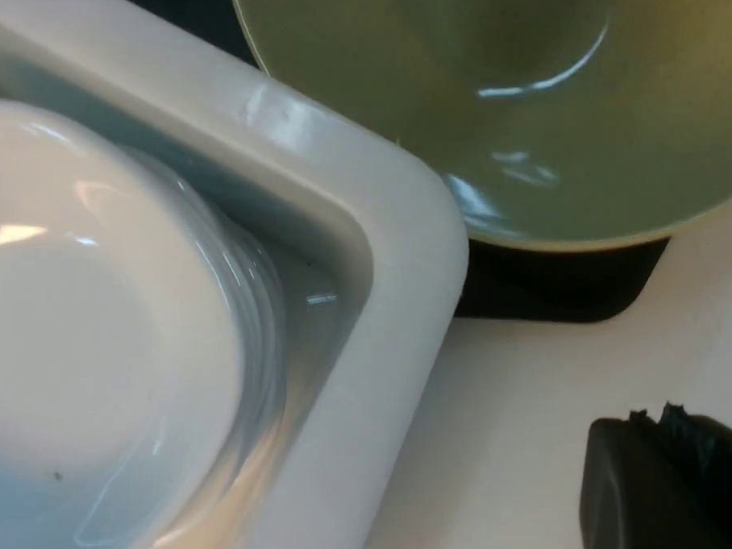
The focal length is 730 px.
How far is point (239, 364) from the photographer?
0.196 metres

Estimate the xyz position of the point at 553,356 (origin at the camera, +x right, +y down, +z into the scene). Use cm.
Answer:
(8.2, 3.6, 31.5)

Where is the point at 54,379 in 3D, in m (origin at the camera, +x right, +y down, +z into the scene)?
(-0.094, 0.032, 0.220)

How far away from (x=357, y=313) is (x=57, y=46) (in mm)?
105

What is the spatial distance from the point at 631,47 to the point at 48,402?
26.7cm

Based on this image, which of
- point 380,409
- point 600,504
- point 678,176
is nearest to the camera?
point 600,504

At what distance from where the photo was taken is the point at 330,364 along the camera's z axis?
0.610ft

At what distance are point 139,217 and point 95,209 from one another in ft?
0.050

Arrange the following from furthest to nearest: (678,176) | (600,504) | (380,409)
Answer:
(678,176) > (380,409) > (600,504)

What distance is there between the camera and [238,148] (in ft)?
0.612

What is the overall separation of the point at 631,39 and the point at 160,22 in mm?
212

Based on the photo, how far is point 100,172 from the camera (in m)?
0.200

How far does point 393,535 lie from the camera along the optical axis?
314mm

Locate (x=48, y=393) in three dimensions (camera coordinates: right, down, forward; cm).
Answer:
(-9.5, 3.6, 22.0)

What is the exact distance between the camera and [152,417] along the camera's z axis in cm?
21.0

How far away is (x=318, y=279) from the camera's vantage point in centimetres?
32.7

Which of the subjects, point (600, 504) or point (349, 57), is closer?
point (600, 504)

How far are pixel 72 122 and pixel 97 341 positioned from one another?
0.209ft

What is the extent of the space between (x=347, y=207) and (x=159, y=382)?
7.9 centimetres

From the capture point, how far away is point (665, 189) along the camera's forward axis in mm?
261

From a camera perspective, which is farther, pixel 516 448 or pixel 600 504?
pixel 516 448

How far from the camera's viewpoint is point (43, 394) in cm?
22.1

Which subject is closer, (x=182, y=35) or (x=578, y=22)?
(x=182, y=35)
